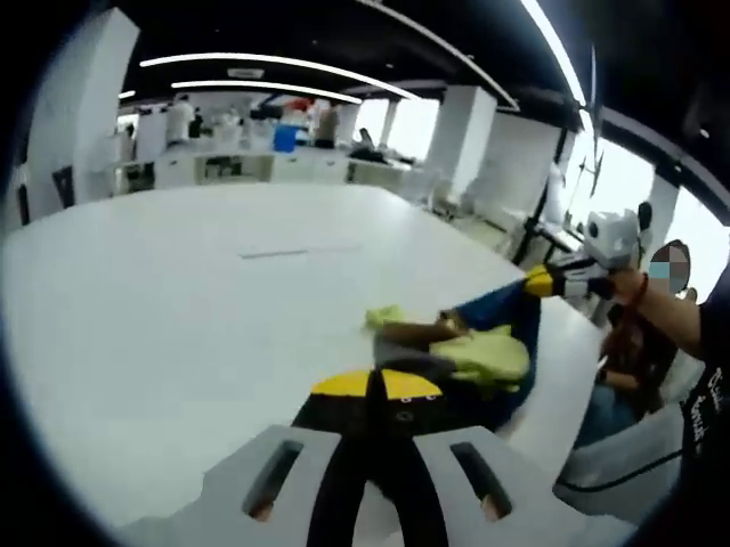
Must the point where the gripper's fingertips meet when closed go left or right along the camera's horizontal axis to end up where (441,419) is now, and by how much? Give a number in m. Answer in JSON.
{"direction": "right", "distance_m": 0.026}

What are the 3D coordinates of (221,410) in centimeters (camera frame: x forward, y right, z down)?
(17.4, -15.1, 14.1)

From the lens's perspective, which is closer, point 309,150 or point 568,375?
point 568,375

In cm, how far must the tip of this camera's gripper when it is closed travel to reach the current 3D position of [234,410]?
17.2

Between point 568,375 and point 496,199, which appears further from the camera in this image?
point 496,199

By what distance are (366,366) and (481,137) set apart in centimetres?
483.0

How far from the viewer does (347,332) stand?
0.32 metres

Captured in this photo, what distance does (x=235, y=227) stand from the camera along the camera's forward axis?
49.9 centimetres

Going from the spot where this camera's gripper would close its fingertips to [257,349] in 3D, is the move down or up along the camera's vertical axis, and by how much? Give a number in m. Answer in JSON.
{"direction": "down", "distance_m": 0.046}

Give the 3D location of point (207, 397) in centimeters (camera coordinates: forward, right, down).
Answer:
(17.9, -17.2, 13.2)

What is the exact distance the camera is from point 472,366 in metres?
0.19

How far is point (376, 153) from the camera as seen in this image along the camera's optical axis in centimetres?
264.4

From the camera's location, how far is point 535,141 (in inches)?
137.92

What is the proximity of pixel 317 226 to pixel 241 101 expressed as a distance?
21.434 feet

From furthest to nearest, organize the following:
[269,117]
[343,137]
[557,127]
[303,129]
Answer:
1. [343,137]
2. [303,129]
3. [269,117]
4. [557,127]

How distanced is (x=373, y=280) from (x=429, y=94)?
5890 mm

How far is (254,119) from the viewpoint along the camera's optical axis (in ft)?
14.59

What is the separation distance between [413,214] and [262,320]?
2.380ft

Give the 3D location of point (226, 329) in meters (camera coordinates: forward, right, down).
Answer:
(0.263, -0.190, 0.078)

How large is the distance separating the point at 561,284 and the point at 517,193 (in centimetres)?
478.1

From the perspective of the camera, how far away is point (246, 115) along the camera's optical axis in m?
4.67

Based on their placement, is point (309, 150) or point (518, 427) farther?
point (309, 150)

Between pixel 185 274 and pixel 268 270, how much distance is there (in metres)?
0.16

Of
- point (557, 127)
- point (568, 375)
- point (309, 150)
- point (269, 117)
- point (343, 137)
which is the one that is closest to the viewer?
point (568, 375)

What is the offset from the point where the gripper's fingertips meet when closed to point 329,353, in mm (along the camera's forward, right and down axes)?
(156, -53, 53)

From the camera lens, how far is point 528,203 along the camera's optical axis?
3.86 meters

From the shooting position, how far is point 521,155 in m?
3.78
